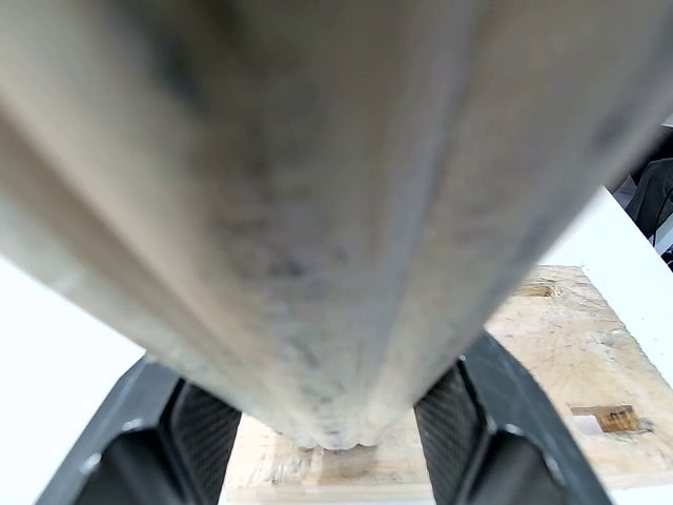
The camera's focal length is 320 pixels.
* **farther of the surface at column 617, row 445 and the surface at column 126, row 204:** the surface at column 617, row 445
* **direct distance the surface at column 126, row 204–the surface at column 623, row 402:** 156 mm
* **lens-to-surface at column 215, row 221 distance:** 37 mm
